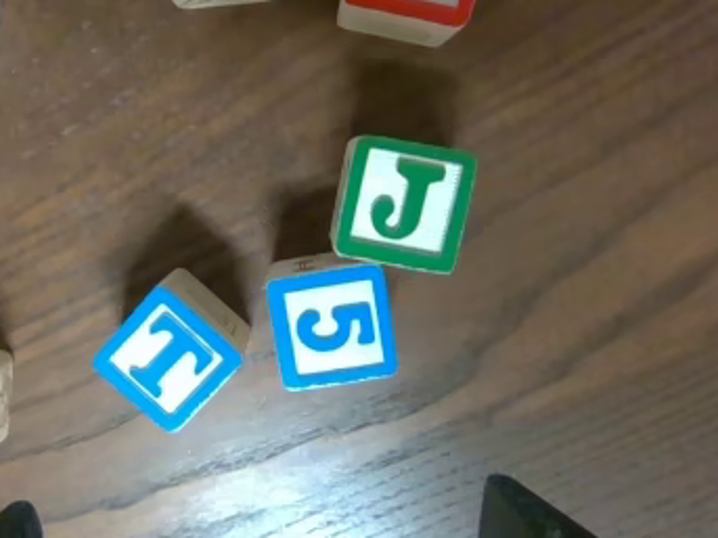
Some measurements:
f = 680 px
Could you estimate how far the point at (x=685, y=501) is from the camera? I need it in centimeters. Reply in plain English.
The depth of the point at (x=685, y=501) is 22.4 centimeters.
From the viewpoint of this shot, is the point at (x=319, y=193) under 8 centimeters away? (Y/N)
N
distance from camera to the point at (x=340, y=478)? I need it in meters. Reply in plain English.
The camera sees the point at (x=340, y=478) at a depth of 0.215 meters.
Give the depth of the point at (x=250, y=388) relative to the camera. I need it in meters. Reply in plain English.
From the viewpoint of this photo, the point at (x=250, y=388) is 0.208 meters away.
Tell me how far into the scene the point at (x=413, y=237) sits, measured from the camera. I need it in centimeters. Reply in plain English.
The distance from the camera to the point at (x=413, y=237) is 17.3 centimeters.
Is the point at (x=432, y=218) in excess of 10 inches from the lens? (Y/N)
N
